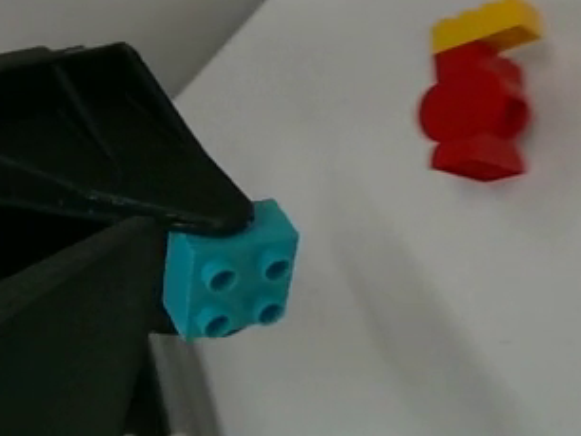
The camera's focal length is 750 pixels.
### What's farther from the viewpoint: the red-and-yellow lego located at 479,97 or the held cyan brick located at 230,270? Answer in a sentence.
Measured from the camera, the farther of the red-and-yellow lego located at 479,97 and the held cyan brick located at 230,270 is the red-and-yellow lego.

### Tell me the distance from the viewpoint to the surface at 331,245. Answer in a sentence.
The distance from the camera to the surface at 331,245 comes out to 553 mm.

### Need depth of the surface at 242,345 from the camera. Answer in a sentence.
Along the camera's viewing axis, the surface at 242,345 is 580 mm out.

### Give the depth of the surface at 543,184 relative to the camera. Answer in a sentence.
The estimated depth of the surface at 543,184 from the camera is 443 mm.

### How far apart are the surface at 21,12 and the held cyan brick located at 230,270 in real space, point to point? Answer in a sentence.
Measured point to point, the surface at 21,12 and the held cyan brick located at 230,270 are 655 mm apart.

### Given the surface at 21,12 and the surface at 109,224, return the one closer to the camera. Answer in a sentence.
Between the surface at 21,12 and the surface at 109,224, the one closer to the camera is the surface at 109,224.

